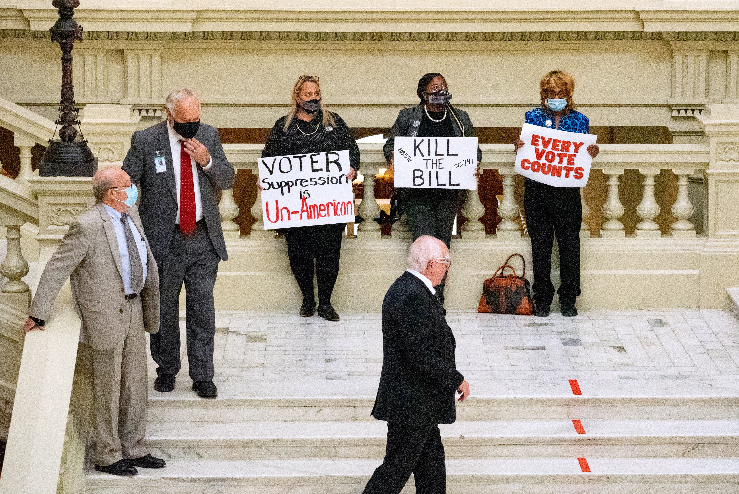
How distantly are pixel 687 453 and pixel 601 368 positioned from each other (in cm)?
165

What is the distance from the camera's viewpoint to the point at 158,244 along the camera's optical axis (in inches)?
474

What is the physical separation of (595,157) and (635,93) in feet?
17.0

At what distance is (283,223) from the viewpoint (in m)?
15.4

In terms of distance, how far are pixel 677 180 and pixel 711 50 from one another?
384 centimetres

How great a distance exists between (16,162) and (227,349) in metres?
8.81

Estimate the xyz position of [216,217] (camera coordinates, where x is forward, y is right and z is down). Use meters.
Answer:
(12.32, -1.04, -0.20)

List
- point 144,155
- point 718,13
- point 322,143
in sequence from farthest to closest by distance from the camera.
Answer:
point 718,13
point 322,143
point 144,155

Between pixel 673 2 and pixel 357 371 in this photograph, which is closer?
pixel 357 371

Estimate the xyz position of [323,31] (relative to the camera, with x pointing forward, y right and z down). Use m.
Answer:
(20.29, -0.52, -2.40)

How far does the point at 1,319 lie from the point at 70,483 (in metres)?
1.73

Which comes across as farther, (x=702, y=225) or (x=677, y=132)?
(x=677, y=132)

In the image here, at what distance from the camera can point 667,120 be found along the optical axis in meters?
20.9

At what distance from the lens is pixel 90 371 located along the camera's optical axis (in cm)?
1112

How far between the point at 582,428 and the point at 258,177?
471 cm

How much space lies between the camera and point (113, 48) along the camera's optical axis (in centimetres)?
2043

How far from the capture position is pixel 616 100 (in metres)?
20.8

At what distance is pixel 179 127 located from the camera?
11.9m

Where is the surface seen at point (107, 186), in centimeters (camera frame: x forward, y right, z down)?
(1076, -155, -36)

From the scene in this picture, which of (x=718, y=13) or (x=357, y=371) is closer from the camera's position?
(x=357, y=371)

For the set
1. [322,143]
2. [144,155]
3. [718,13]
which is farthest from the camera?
[718,13]

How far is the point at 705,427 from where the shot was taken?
12.2 meters

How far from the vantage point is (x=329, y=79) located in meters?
20.8
